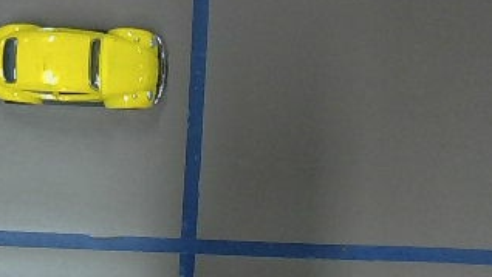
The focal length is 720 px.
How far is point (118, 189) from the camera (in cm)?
46.5
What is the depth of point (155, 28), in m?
0.451
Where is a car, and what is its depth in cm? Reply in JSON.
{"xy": [30, 62], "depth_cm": 42.1}
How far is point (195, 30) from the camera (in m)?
0.451
